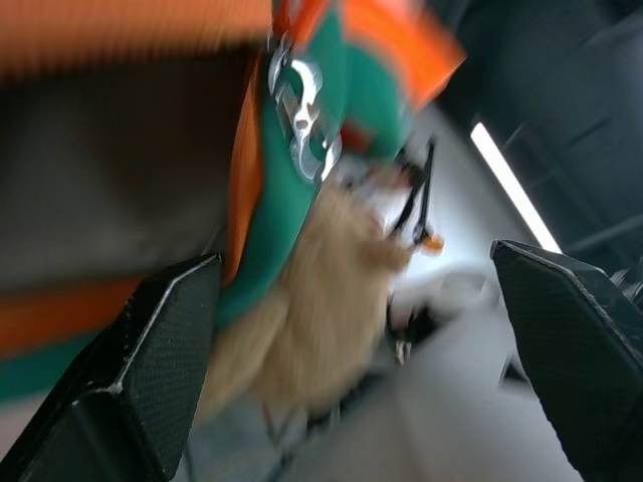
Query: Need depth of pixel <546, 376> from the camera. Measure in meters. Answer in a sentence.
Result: Pixel <546, 376> lies at roughly 0.082 meters from the camera.
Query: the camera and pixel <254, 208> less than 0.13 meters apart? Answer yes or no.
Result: Yes
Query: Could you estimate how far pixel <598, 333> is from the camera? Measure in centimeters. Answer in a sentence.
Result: The z-distance from the camera to pixel <598, 333> is 6.7 centimeters.
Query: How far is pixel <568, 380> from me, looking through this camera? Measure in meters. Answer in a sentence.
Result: In this image, the depth of pixel <568, 380> is roughly 0.074 meters.
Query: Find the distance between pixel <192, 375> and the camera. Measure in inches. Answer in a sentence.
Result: Looking through the camera, pixel <192, 375> is about 3.3 inches away.
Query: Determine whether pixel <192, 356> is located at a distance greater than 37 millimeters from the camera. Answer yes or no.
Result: Yes
